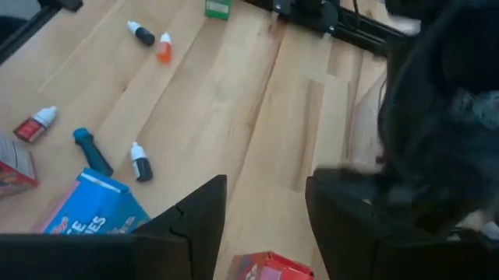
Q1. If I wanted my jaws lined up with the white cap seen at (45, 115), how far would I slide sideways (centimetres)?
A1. Left by 24.5 cm

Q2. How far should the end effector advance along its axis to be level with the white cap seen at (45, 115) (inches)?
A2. Approximately 7.3 in

